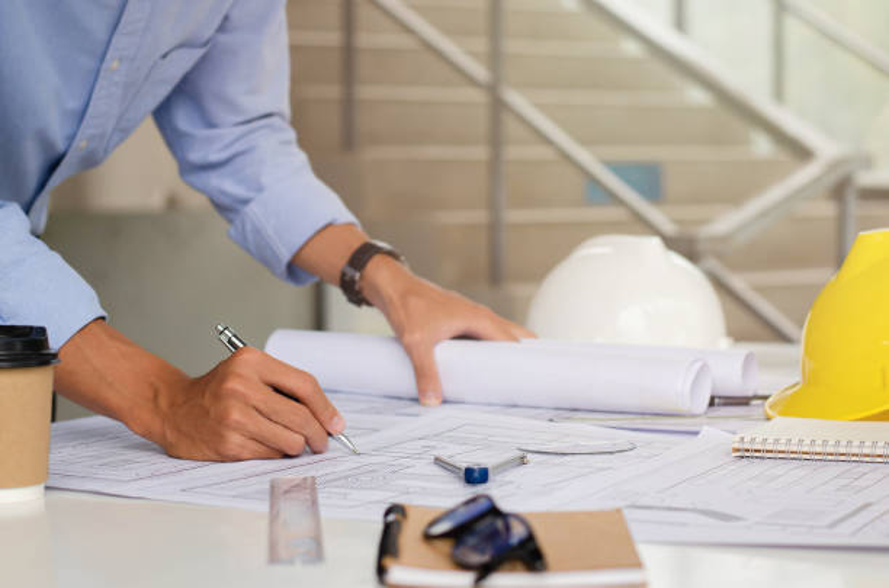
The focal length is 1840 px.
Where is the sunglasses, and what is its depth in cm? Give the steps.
Location: (487, 537)
Endpoints: (432, 520), (545, 559)
Size in the image = sqrt((545 - 432)^2 + (559 - 520)^2) = 120 px
Real size: about 8.0 cm
Distance from the camera = focal length * real size / size in the image = 1840 * 8.0 / 120 = 122.7 cm
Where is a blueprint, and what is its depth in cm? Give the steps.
Location: (344, 471)
Endpoints: (53, 471), (680, 440)
Size in the image = sqrt((680 - 53)^2 + (471 - 440)^2) = 628 px
Real size: about 52.4 cm
Distance from the camera = focal length * real size / size in the image = 1840 * 52.4 / 628 = 153.5 cm
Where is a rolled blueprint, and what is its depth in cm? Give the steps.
Location: (501, 373)
Endpoints: (266, 347), (711, 391)
Size in the image = sqrt((711 - 266)^2 + (391 - 347)^2) = 447 px
Real size: about 45.0 cm
Distance from the camera = focal length * real size / size in the image = 1840 * 45.0 / 447 = 185.2 cm
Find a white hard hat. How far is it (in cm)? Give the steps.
Location: (628, 296)
Endpoints: (538, 289), (721, 305)
Size in the image = sqrt((721 - 538)^2 + (305 - 289)^2) = 184 px
Real size: about 20.1 cm
Distance from the camera = focal length * real size / size in the image = 1840 * 20.1 / 184 = 201.0 cm
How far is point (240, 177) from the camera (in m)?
2.137
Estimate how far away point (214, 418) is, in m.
1.561
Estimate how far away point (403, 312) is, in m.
1.970
